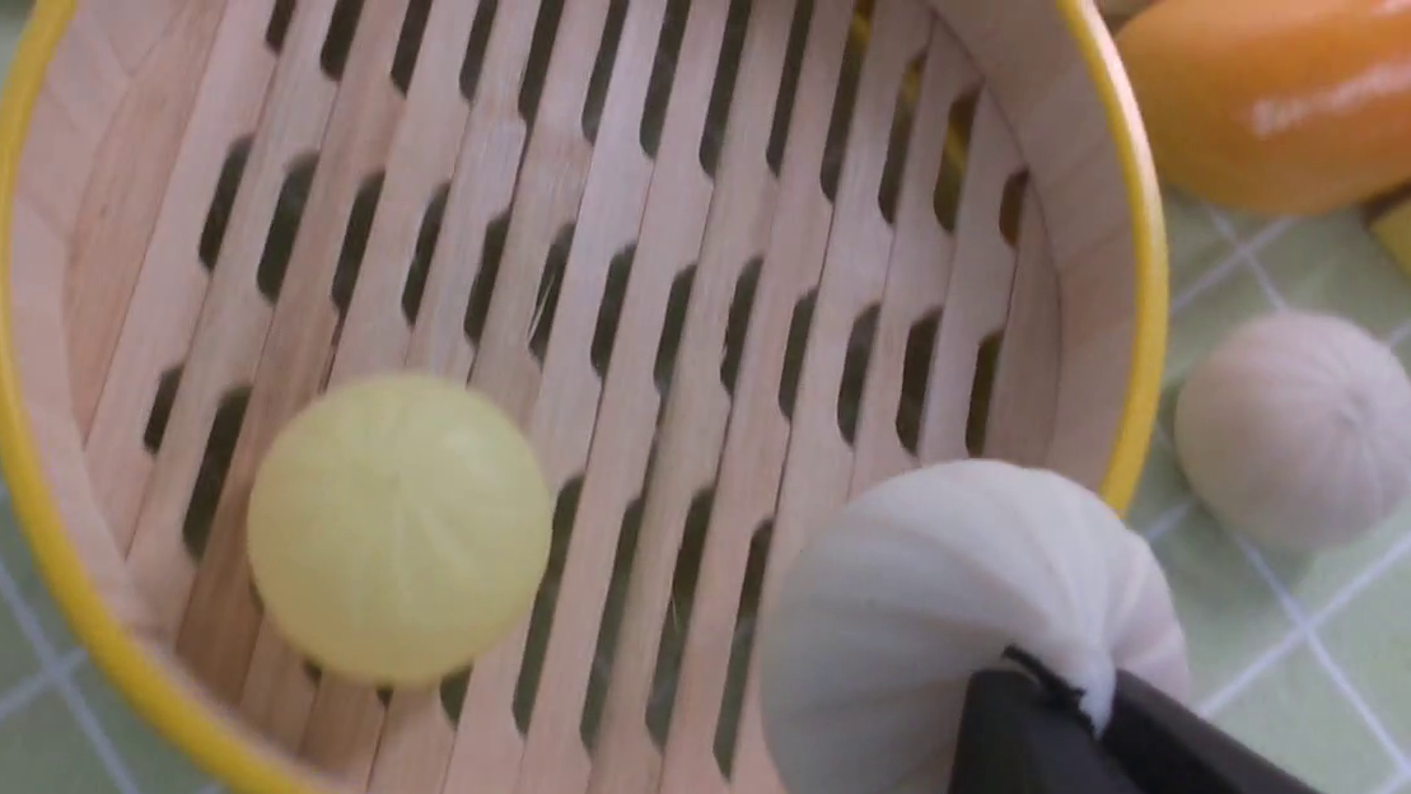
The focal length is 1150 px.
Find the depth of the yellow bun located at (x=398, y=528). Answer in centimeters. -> 20.1 centimeters
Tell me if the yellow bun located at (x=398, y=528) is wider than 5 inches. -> No
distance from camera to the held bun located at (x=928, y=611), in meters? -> 0.107 meters
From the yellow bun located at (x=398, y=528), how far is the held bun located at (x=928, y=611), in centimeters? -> 11.5 centimeters
